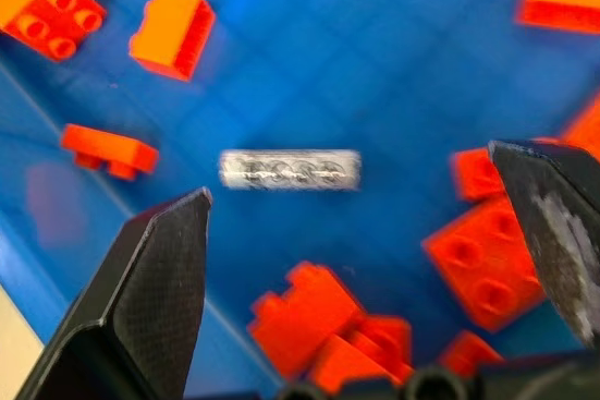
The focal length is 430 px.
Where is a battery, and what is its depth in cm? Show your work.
Pixel: (290, 171)
Edge pixels: (219, 170), (360, 170)
Size in the image = 360 - 219 = 141 px
True size ≈ 4.8 cm
Distance from the camera = focal length × true size / size in the image = 430 × 4.8 / 141 = 14.6 cm
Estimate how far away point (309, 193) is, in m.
0.153
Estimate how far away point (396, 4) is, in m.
0.167
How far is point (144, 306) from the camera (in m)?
0.069
